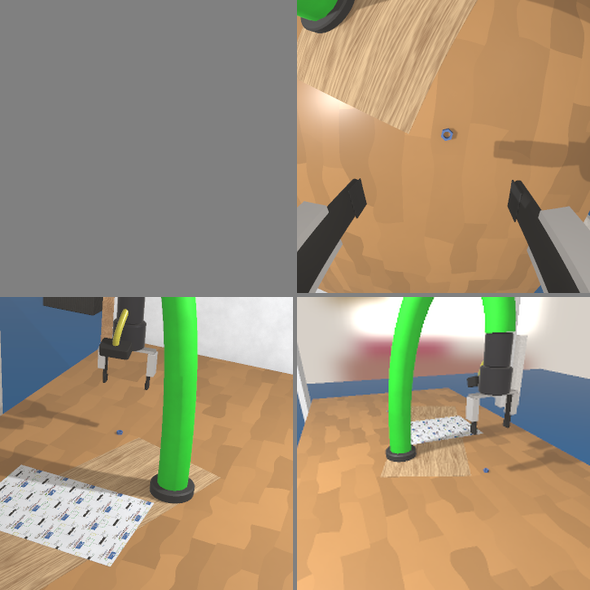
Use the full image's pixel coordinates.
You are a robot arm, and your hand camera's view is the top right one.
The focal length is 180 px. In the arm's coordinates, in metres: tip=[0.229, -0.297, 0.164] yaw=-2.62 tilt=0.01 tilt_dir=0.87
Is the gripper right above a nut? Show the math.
Nut: at (447, 138)
Spot straight below the gripper: (443, 139)
Gap right in the image: about 0.005 m
Gap up in the image: about 0.002 m
Image right, in the arm's axes = (cos(yaw), sin(yaw)) = (cos(-2.62), sin(-2.62)) = (-0.867, -0.498)
Image up, in the arm's axes = (-sin(yaw), cos(yaw)) = (0.498, -0.867)
Move = gap right * image right + gap up * image up = 0.005 * (-0.867, -0.498) + 0.002 * (0.498, -0.867) = (-0.003, -0.004) m
New position = tip + move = (0.229, -0.297) + (-0.003, -0.004) = (0.226, -0.301) m
Length of the move = sqrt((-0.003)^2 + (-0.004)^2) = 0.005 m
Lined up (within 0.02 m)? 0.005 < 0.02, so yes
